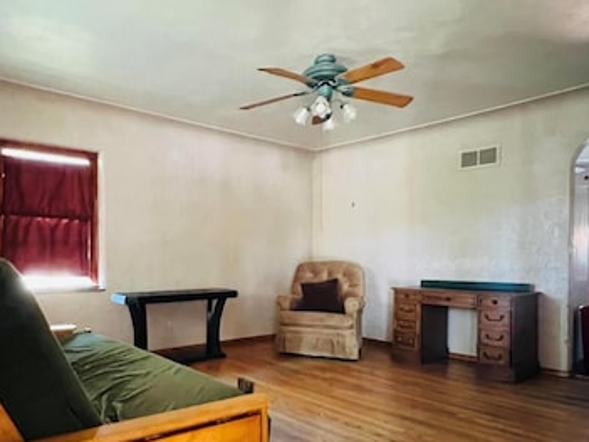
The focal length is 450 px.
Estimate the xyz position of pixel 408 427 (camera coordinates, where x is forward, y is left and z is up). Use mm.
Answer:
(2824, -713, -1328)

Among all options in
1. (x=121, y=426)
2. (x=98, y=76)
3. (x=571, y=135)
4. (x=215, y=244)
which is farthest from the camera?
(x=215, y=244)

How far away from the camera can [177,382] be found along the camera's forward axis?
1846 mm

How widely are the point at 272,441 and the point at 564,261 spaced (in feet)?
10.9

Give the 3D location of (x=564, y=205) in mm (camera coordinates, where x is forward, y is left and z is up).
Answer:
(4445, -2453, 100)

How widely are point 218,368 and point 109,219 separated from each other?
73.0 inches

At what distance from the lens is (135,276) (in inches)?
179

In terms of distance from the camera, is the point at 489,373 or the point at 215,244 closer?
the point at 489,373

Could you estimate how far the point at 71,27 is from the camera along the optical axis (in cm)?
302

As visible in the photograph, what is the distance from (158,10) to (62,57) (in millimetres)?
1110

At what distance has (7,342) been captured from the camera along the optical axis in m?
1.03

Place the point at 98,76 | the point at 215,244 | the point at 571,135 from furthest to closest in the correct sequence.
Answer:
the point at 215,244 > the point at 571,135 > the point at 98,76

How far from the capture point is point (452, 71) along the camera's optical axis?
3.91 metres

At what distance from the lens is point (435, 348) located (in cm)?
488

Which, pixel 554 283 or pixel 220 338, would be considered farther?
pixel 220 338

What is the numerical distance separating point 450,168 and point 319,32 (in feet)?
8.73

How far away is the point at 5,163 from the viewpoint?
3853 mm

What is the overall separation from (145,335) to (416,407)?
245cm

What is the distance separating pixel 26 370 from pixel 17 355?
0.05 metres

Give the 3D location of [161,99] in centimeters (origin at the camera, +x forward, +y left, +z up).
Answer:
(441, 131, 114)

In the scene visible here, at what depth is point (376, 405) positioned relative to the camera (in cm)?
324

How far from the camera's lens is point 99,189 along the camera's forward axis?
4.41 meters
